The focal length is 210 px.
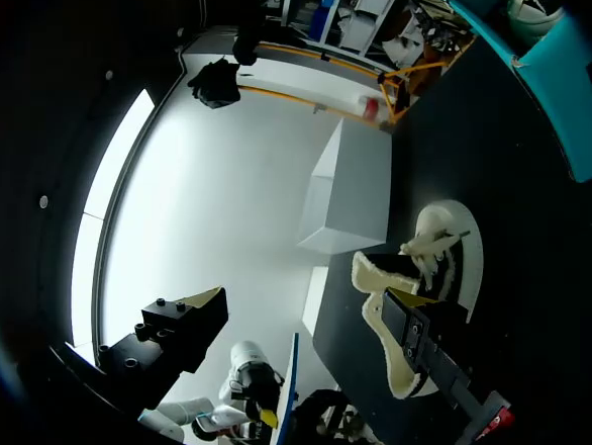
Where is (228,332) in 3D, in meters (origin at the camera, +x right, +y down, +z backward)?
(-0.528, 0.848, -1.440)

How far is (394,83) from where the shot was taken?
1.580 m

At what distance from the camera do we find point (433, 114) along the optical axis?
0.307m

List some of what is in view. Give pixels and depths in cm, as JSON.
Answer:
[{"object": "shoe", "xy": [431, 265], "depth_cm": 18.5}]

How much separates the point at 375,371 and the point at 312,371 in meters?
1.508

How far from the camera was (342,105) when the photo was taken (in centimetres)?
210.7

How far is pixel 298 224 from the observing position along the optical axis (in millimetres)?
1664

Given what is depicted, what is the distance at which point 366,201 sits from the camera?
435mm

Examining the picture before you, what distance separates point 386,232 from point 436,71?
1.859 m

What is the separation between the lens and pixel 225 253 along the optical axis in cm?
155.9

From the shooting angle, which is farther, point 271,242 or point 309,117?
point 309,117

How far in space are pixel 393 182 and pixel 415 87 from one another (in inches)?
68.24

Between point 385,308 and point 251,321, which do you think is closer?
point 385,308

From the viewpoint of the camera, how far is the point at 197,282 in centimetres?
148.6

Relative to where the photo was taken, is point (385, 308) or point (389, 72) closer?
point (385, 308)

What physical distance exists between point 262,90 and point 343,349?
5.067 ft

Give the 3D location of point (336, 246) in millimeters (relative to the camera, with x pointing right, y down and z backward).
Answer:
(113, 66, -583)

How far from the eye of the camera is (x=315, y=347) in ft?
2.245
